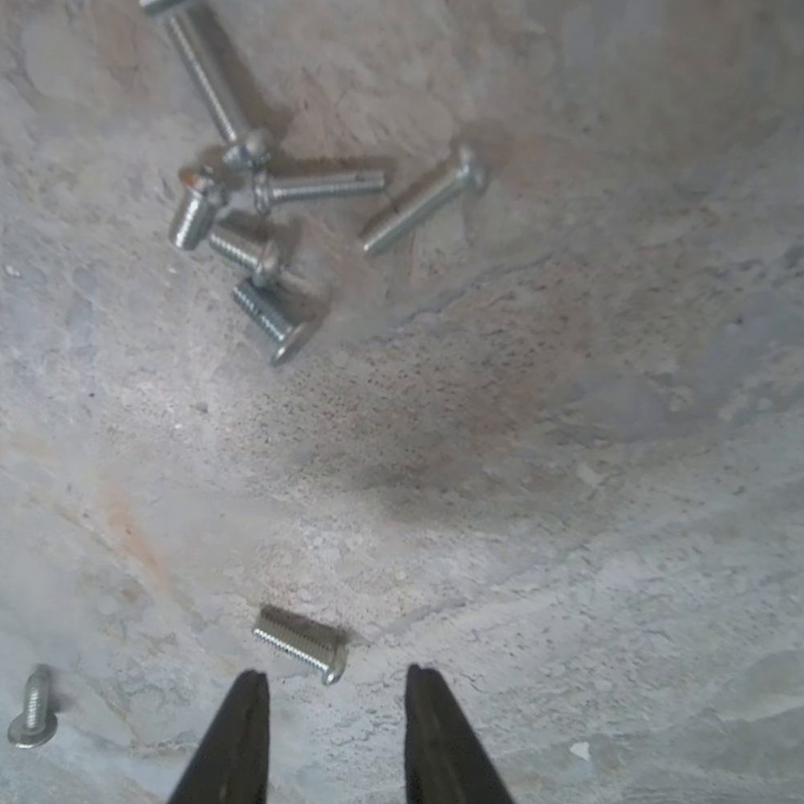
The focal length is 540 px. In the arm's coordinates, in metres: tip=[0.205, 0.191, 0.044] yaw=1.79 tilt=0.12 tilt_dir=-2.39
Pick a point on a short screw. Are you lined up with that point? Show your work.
Short screw: pixel (320, 649)
Going straight down, the gripper lands at: (350, 557)
Error right in the image ~ -0.007 m
Error up in the image ~ -0.022 m
Image right, in the arm's axes = (cos(yaw), sin(yaw)) = (cos(1.79), sin(1.79)) = (-0.217, 0.976)
Image up, in the arm's axes = (-sin(yaw), cos(yaw)) = (-0.976, -0.217)
Move = error right * image right + error up * image up = -0.007 * (-0.217, 0.976) + (-0.022) * (-0.976, -0.217) = (0.023, -0.002) m
Target = tip + move = (0.205, 0.191) + (0.023, -0.002) = (0.228, 0.189) m
Length of the move = sqrt(0.023**2 + (-0.002)**2) = 0.023 m
Lined up (within 0.02 m)? 0.023 >= 0.02, so no
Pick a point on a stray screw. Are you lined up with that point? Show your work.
Stray screw: pixel (33, 727)
Going straight down, the gripper lands at: (350, 557)
Error right in the image ~ -0.084 m
Error up in the image ~ -0.052 m
Image right, in the arm's axes = (cos(yaw), sin(yaw)) = (cos(1.79), sin(1.79)) = (-0.217, 0.976)
Image up, in the arm's axes = (-sin(yaw), cos(yaw)) = (-0.976, -0.217)
Move = error right * image right + error up * image up = -0.084 * (-0.217, 0.976) + (-0.052) * (-0.976, -0.217) = (0.069, -0.071) m
Target = tip + move = (0.205, 0.191) + (0.069, -0.071) = (0.274, 0.120) m
Length of the move = sqrt(0.069**2 + (-0.071)**2) = 0.099 m
Lined up (within 0.02 m)? 0.099 >= 0.02, so no
